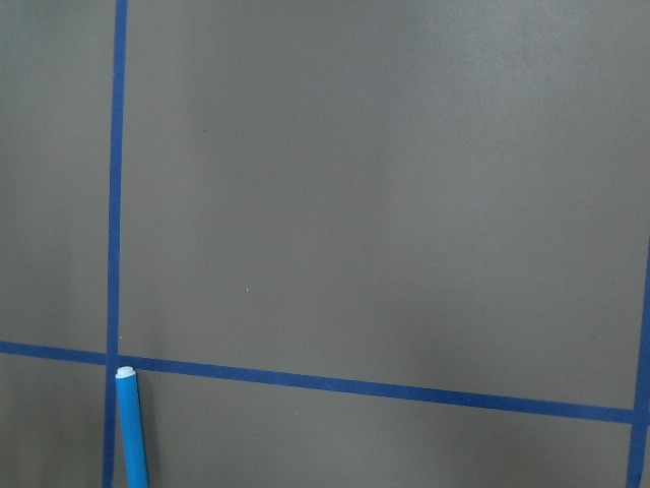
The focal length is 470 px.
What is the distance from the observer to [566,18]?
1.039 feet

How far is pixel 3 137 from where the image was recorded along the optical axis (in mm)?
393

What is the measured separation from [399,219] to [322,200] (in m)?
0.059

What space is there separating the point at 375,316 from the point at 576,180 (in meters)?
0.168

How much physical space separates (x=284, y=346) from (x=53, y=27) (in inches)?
12.59

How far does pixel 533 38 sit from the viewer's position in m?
0.321

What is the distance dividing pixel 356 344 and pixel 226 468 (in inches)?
5.72

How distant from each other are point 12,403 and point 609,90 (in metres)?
0.524

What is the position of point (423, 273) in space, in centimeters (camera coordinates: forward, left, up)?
(33.9, -7.1, -2.3)

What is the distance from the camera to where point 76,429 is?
39.0 centimetres

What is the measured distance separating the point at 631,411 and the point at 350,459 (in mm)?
199

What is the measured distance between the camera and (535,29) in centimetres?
32.0

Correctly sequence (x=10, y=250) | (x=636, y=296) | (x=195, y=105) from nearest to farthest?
(x=636, y=296), (x=195, y=105), (x=10, y=250)

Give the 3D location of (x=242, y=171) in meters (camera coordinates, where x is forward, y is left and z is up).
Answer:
(0.359, 0.064, 0.054)

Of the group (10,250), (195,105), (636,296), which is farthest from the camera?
(10,250)

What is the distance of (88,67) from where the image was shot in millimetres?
378

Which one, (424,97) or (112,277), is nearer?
(424,97)

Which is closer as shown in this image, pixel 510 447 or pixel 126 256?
pixel 510 447

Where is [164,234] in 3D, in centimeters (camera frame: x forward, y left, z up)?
(37.1, 12.8, 0.6)

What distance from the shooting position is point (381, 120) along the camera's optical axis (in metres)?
0.340

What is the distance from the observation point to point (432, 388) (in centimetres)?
34.1

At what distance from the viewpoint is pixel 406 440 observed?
13.58 inches

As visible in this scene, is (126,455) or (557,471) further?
(126,455)
